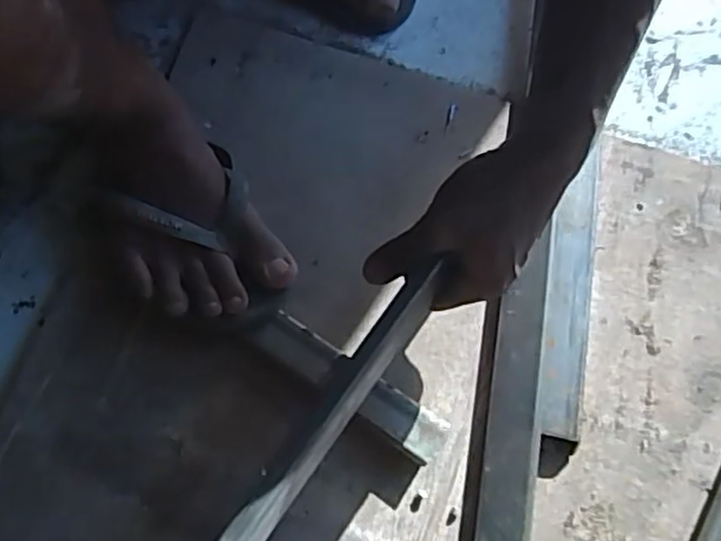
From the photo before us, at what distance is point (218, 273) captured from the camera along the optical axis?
49.3cm

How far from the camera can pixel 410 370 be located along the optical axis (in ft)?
1.765

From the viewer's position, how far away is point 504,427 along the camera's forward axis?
0.520 m

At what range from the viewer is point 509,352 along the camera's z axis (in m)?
0.535

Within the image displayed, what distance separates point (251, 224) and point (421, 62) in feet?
0.767

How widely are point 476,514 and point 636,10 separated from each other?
337mm

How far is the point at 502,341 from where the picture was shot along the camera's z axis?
0.542 metres

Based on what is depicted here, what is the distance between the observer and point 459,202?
1.415ft

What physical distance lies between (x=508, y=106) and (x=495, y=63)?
0.048 m

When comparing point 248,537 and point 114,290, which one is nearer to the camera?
point 248,537

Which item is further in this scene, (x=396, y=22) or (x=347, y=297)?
(x=396, y=22)

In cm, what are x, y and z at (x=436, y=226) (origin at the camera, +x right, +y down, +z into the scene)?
(4.4, -2.7, 43.1)

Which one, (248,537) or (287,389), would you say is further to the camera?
(287,389)

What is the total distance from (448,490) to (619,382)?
0.154 metres

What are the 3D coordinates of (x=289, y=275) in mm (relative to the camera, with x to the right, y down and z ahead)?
(-53, 4, 505)

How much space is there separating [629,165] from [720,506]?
0.262 meters

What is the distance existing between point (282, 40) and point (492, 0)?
19.7 cm

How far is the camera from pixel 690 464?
549mm

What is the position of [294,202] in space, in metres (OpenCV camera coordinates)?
(-0.055, -0.056, 0.566)

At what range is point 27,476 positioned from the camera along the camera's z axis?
0.473 meters

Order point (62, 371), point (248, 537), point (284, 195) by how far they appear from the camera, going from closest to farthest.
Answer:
point (248, 537) < point (62, 371) < point (284, 195)

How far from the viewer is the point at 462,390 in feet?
1.779

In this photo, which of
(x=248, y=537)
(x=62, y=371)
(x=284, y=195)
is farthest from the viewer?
(x=284, y=195)
